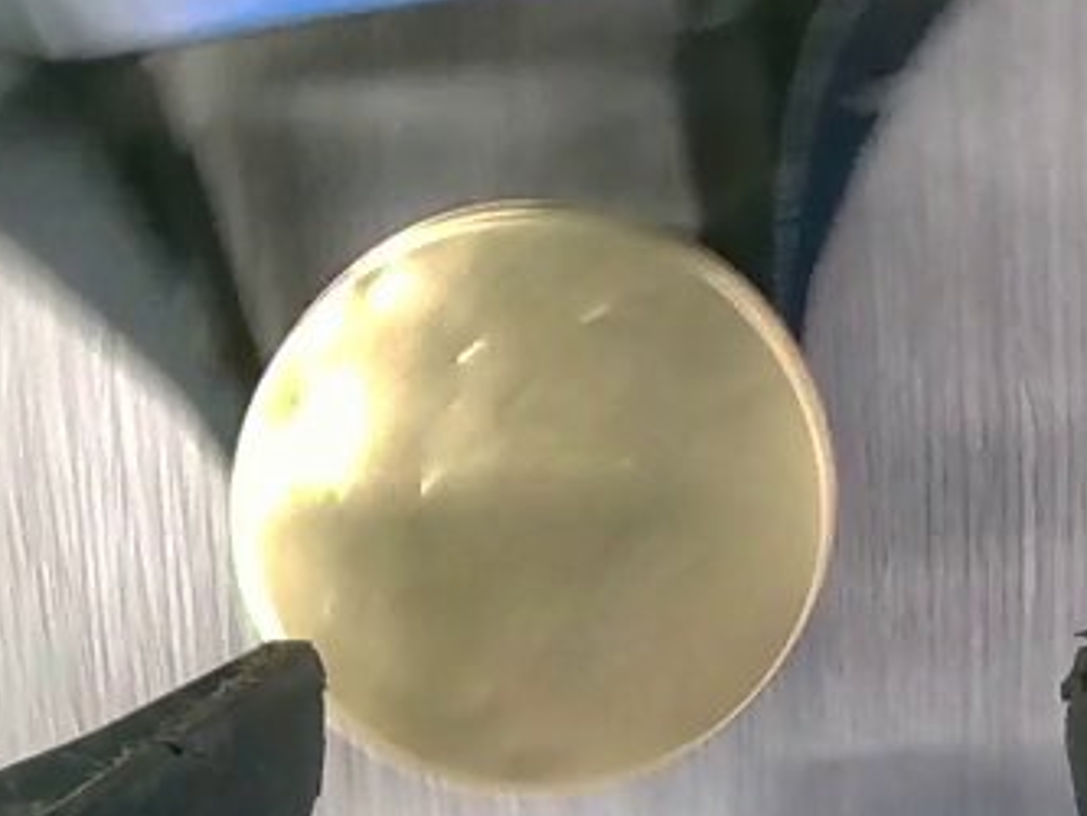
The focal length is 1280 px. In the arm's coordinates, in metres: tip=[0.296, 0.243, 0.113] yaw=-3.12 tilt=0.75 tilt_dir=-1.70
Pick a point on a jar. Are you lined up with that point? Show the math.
Jar: at (693, 700)
Going straight down, the gripper lands at: (662, 631)
Error right in the picture ≈ 0.005 m
Error up in the picture ≈ -0.010 m
Picture right, in the arm's axes = (cos(yaw), sin(yaw)) = (cos(-3.12), sin(-3.12)) = (-1.000, -0.022)
Picture up, in the arm's axes = (-sin(yaw), cos(yaw)) = (0.022, -1.000)
Move = error right * picture right + error up * picture up = 0.005 * (-1.000, -0.022) + (-0.010) * (0.022, -1.000) = (-0.005, 0.010) m
New position = tip + move = (0.296, 0.243) + (-0.005, 0.010) = (0.291, 0.253) m
Distance to move = sqrt((-0.005)^2 + 0.010^2) = 0.011 m
Lined up (within 0.02 m)? 0.011 < 0.02, so yes
